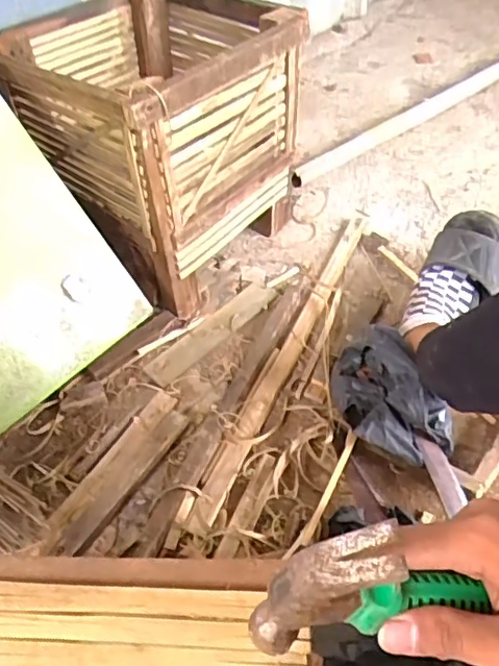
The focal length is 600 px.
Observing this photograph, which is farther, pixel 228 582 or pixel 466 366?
pixel 466 366

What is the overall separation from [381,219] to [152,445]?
619 millimetres

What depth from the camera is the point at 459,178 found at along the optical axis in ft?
4.03

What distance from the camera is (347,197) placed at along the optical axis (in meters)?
1.19

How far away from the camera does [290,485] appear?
0.79m

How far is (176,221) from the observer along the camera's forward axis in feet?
2.87

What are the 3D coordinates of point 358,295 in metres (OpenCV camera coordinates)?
(0.184, -0.063, 1.012)

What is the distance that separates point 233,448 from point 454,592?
552mm

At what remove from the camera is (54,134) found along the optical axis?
88.6 cm

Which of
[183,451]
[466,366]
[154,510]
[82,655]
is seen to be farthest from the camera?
[183,451]

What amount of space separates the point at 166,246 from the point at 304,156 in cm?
54.6

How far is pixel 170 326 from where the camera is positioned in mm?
966

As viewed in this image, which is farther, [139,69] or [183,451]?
[139,69]

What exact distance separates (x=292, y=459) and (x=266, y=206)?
44.8 cm

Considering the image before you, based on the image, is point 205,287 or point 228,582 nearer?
point 228,582

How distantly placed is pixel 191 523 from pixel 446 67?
1.33 m

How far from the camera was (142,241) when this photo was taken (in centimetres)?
91.3

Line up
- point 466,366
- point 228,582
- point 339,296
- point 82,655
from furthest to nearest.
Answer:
point 339,296
point 466,366
point 228,582
point 82,655

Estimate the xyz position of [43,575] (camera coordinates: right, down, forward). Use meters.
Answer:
(-0.130, 0.153, 0.378)

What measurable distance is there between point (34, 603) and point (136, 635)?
65mm

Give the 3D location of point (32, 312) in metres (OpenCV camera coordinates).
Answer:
(-0.296, -0.028, 0.816)

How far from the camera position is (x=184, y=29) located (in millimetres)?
995

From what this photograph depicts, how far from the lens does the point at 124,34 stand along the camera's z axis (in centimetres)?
101.5
